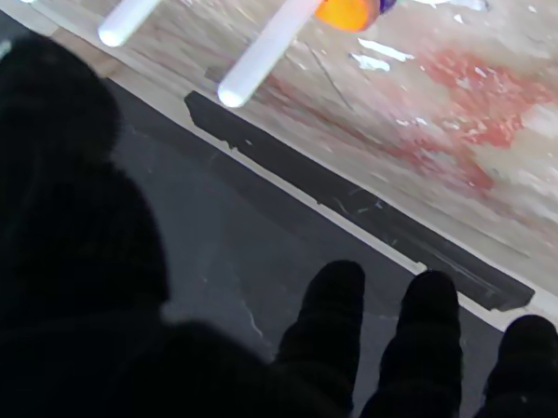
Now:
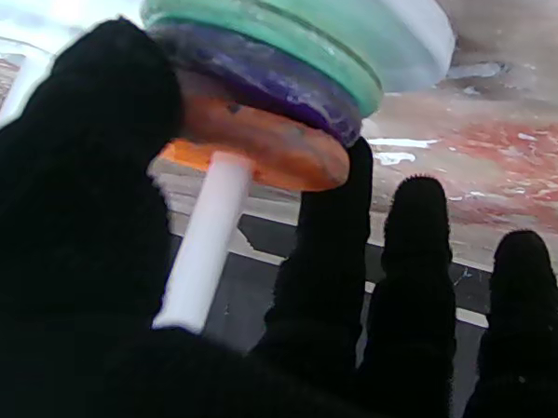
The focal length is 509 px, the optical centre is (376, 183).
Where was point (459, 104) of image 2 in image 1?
[445, 28]
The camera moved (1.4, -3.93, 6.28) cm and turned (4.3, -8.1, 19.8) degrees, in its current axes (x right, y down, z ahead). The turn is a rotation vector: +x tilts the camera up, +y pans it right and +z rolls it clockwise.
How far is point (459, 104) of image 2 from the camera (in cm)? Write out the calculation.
Same point in image 1: (445, 28)
Lens distortion: small
With the camera's turn undone = (445, 28) rotated by (-4.3, 8.1, -19.8) degrees = (466, 39)
Parallax in y = 39 − 104 = -65 px
Pixels from centre = 39 − 183 = -144 px
Depth = (focal length × move down − pixels from centre × move ahead) ÷ parallax = (509 × (-3.93) − (-144) × 6.28) ÷ (-65) = (-2000.37 − (-904.32)) ÷ (-65) = -1096.05 ÷ (-65) = 16.9 cm
